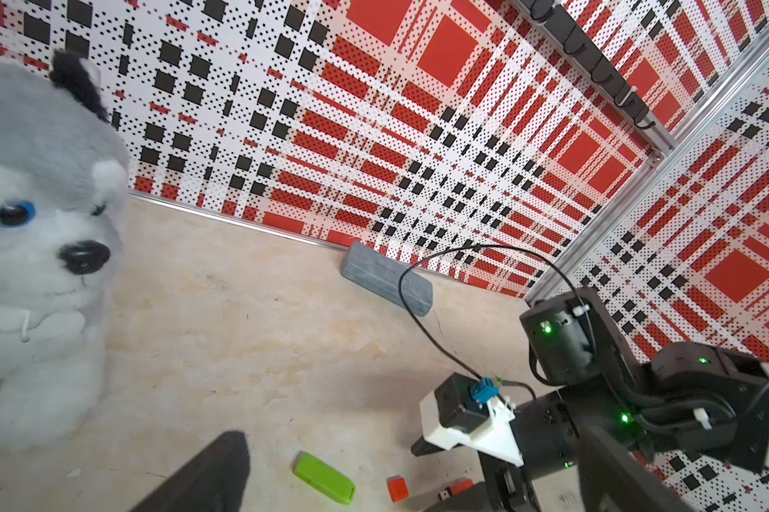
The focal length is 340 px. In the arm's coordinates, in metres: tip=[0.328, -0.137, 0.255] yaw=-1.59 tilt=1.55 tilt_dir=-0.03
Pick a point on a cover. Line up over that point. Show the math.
Cover: pixel (396, 489)
Where the gripper would land: below the image
Offset right in the image ≈ 0.125 m
Offset up in the image ≈ 0.139 m
Image right, in the arm's axes = (cos(yaw), sin(yaw)) = (cos(-1.59), sin(-1.59)) = (-0.019, -1.000)
Image up, in the arm's axes = (-sin(yaw), cos(yaw)) = (1.000, -0.019)
Move = offset right · image right + offset up · image up = 0.125 · (-0.019, -1.000) + 0.139 · (1.000, -0.019) = (0.137, -0.128) m
Goal = tip + move = (0.328, -0.137) + (0.137, -0.128) = (0.465, -0.265) m
Length of the move = √(0.137² + (-0.128)²) = 0.187 m
Lined up already (within 0.02 m)? 0.187 ≥ 0.02, so no
